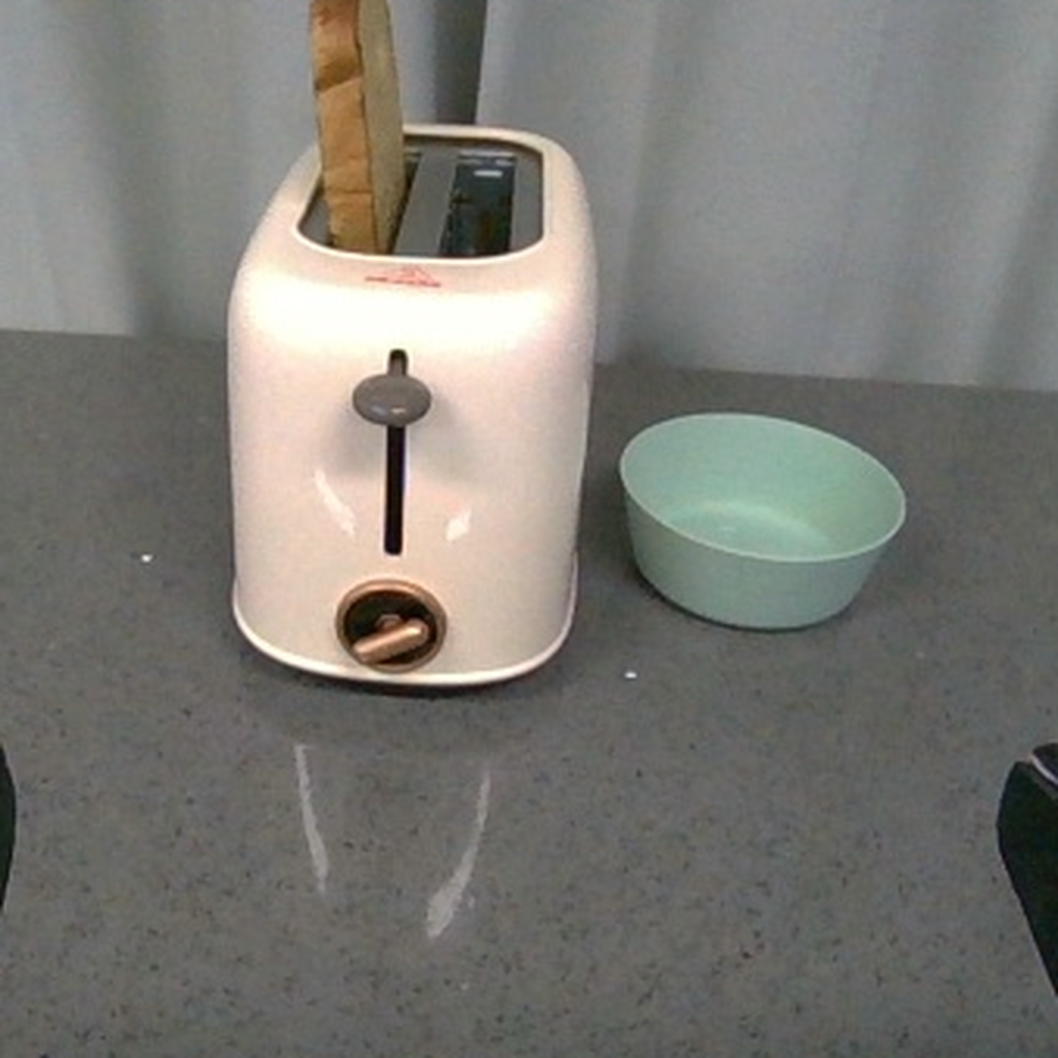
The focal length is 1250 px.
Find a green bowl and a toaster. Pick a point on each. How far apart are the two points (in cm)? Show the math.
Green bowl: pixel (766, 519), depth ~ 58.1 cm
Toaster: pixel (410, 379), depth ~ 38.8 cm
Offset in the image plane ~ 17.5 cm
Depth offset = 58.1 - 38.8 = 19.3 cm
Total distance = sqrt(offset in the image plane**2 + depth offset**2) = sqrt(17.5**2 + 19.3**2) = 26.1 cm
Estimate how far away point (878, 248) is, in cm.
68.7
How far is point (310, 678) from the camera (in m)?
0.487
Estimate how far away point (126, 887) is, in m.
0.396
